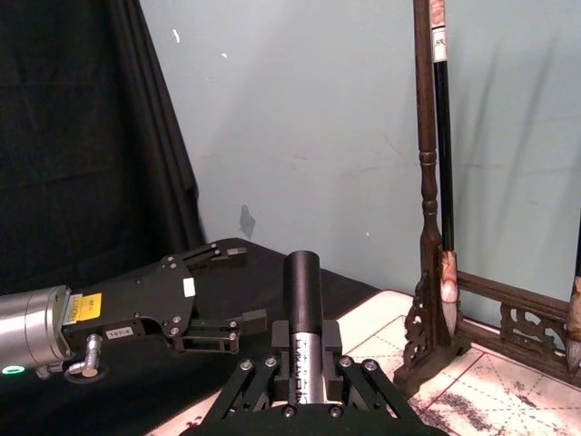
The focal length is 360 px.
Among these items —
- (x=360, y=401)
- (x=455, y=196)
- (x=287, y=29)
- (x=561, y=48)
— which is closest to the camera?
(x=360, y=401)

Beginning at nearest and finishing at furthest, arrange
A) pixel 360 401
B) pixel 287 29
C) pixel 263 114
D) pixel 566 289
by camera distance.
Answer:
1. pixel 360 401
2. pixel 566 289
3. pixel 287 29
4. pixel 263 114

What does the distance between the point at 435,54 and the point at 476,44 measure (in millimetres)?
140

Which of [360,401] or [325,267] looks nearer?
[360,401]

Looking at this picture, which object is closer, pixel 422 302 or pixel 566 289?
pixel 422 302

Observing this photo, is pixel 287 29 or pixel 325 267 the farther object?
pixel 325 267

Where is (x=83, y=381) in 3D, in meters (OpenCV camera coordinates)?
(-0.147, 0.115, 0.248)

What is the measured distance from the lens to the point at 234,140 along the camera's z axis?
682 mm

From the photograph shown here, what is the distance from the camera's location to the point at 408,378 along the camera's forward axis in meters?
0.31

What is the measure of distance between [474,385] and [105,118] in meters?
0.82

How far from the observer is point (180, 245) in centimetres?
86.7

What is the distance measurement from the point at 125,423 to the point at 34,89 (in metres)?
0.67

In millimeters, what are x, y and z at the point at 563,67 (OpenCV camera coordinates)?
(224, -125, 291)

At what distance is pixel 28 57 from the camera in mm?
675

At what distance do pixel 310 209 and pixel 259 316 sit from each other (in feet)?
1.04

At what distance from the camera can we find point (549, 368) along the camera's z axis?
251 mm

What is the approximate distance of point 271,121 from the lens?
58.2 cm

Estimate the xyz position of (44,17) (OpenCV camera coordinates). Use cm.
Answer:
(-47.6, -38.8, 68.0)

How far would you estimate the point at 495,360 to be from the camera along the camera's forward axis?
0.34 meters

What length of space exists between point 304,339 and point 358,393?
0.03m

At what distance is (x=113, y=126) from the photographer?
0.79 m

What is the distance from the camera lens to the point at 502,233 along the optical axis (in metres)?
0.37

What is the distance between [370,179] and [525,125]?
0.18m
